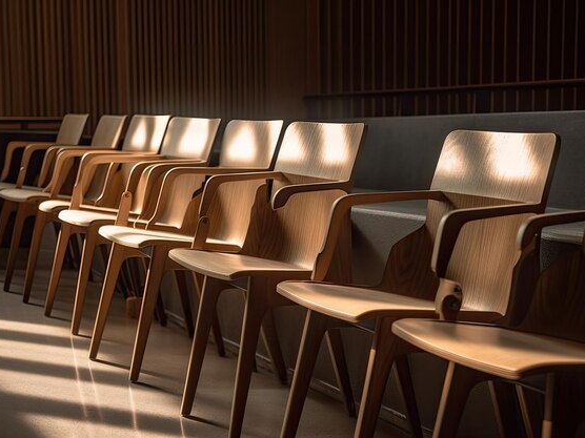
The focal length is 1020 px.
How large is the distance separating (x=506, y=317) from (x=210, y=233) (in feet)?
5.93

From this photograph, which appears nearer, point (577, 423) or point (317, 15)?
point (577, 423)

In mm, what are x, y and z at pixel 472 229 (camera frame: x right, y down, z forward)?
(482, 28, 2737)

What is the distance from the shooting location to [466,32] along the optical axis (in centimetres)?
749

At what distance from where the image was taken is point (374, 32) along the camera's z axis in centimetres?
820

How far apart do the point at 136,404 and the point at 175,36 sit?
6212 millimetres

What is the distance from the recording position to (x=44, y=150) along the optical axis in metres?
7.02

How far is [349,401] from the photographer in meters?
3.31

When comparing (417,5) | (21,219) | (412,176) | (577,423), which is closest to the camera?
(577,423)

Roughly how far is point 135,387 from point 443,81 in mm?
4674

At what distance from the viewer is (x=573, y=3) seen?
6828mm

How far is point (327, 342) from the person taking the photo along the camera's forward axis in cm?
348

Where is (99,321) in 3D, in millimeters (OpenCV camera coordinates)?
(-766, 409, 4061)

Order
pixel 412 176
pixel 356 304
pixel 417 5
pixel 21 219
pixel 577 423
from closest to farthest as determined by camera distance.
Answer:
pixel 577 423, pixel 356 304, pixel 412 176, pixel 21 219, pixel 417 5

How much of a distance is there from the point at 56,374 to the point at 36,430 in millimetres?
740

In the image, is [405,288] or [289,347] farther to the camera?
[289,347]

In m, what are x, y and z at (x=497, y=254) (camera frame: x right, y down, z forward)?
(0.53, 0.09, 2.64)

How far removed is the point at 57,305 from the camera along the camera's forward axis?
5.36 m

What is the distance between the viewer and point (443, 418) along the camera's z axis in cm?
212

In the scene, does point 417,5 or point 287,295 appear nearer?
point 287,295

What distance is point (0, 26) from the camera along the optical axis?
334 inches

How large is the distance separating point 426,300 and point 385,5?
573 centimetres

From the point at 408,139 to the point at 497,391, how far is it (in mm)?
2077
